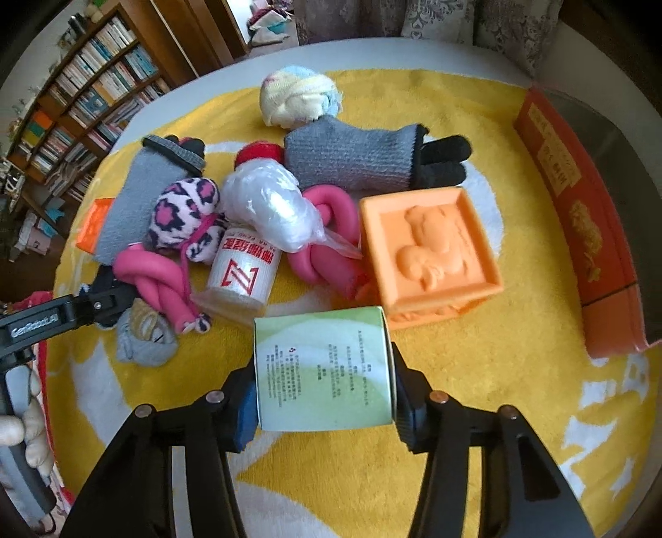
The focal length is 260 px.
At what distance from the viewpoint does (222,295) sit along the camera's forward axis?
12.8 centimetres

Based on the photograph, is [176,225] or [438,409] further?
[176,225]

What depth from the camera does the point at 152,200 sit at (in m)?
0.141

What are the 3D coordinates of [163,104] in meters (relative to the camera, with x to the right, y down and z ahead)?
(-0.313, -0.344, 0.323)

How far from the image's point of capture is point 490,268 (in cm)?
9.1

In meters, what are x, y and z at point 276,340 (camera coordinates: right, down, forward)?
(-0.018, 0.021, 0.091)

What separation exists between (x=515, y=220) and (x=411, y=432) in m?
0.163

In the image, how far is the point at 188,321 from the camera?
0.140 meters

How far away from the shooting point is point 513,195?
149mm

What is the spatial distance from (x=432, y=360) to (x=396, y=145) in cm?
12.0

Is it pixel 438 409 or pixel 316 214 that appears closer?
pixel 438 409

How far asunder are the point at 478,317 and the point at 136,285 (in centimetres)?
22.6

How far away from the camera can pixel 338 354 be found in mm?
86

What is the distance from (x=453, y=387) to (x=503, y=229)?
0.111 m

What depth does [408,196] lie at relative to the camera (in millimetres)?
106

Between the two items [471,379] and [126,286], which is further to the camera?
[126,286]

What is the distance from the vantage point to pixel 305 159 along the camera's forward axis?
0.143m

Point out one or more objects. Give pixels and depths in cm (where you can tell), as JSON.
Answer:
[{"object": "red container", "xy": [579, 223]}, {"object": "white bottle", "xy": [243, 274], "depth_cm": 12.7}, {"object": "leopard plush", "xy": [186, 211], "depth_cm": 13.5}, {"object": "pastel sock ball", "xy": [298, 98], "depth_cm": 15.7}]
